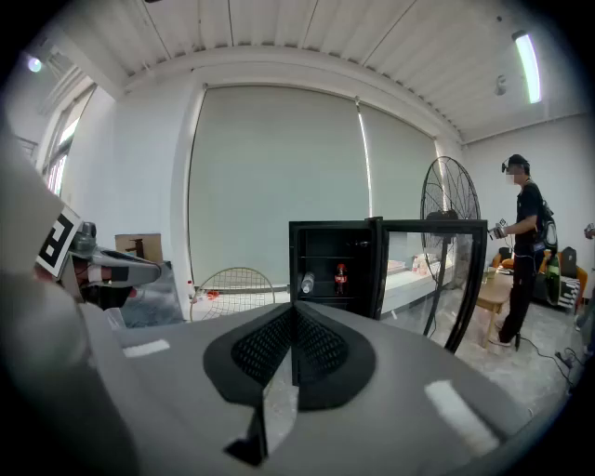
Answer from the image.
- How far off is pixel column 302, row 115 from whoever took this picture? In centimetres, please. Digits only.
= 116.0
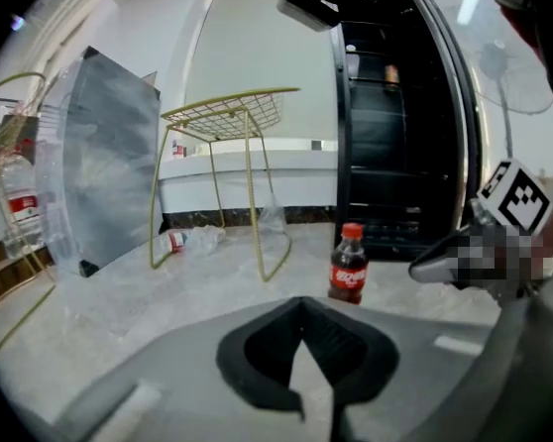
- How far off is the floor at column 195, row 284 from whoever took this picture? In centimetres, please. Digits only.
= 33.0
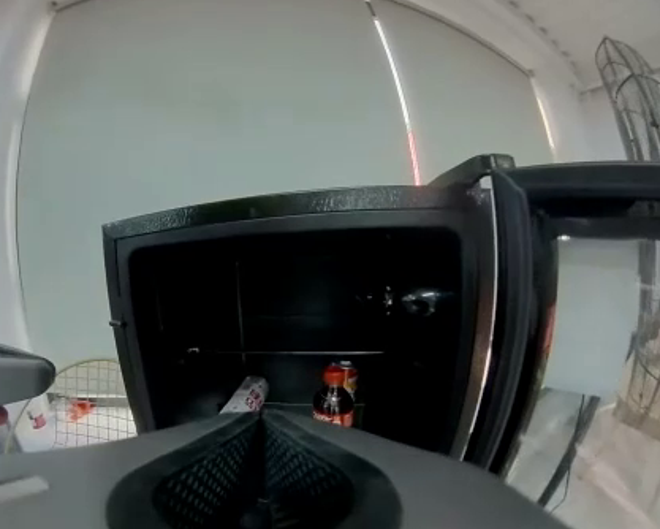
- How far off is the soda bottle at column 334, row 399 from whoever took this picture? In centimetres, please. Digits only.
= 31.6
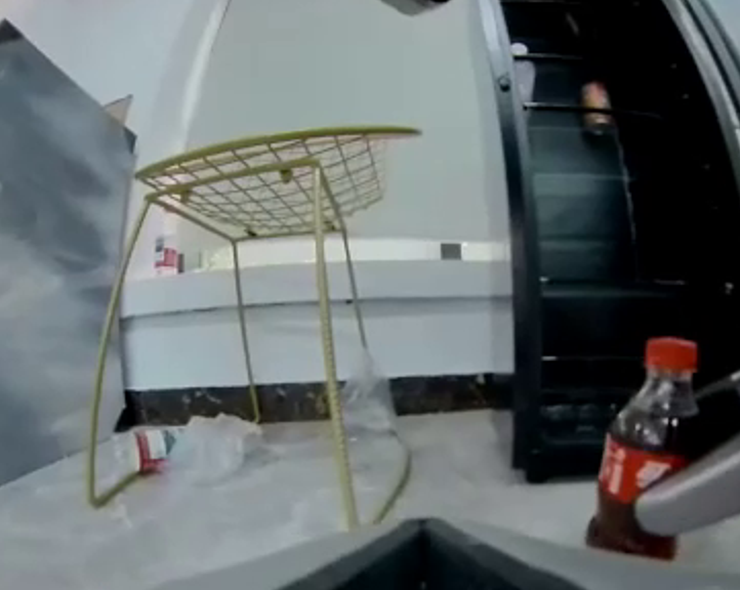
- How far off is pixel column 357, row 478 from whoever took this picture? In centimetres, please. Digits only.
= 37.6
